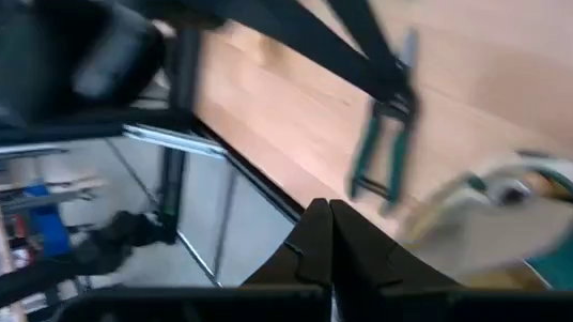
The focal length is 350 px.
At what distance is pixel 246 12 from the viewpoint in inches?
3.95

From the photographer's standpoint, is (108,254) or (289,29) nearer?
(289,29)

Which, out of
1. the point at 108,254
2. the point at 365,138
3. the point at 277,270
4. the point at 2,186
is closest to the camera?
the point at 277,270

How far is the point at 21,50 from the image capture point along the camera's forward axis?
0.105m

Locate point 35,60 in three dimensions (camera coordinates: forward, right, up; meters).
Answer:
(0.107, -0.076, 0.031)

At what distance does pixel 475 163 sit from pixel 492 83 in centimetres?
6.1

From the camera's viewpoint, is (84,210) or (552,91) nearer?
(552,91)

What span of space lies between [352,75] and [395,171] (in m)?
0.226

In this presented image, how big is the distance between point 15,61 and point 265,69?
1.142 ft

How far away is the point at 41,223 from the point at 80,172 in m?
0.987

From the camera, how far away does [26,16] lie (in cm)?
10.1

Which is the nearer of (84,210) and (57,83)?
(57,83)

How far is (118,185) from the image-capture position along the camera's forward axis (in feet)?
11.973

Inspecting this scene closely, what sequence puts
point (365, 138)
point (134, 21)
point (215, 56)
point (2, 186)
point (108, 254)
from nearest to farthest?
1. point (134, 21)
2. point (365, 138)
3. point (215, 56)
4. point (108, 254)
5. point (2, 186)

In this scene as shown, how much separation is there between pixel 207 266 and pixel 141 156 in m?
1.245

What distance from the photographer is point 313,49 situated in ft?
0.343

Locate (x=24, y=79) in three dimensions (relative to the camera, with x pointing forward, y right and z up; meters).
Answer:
(0.108, -0.081, 0.025)

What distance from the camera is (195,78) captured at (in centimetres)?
56.9

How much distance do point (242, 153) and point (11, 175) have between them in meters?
5.137

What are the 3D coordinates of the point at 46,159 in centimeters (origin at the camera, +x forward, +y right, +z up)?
(464.9, -315.7, 1.5)

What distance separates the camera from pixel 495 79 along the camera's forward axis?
0.247 meters

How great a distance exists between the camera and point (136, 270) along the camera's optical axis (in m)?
3.704

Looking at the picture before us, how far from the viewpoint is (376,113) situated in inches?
12.59
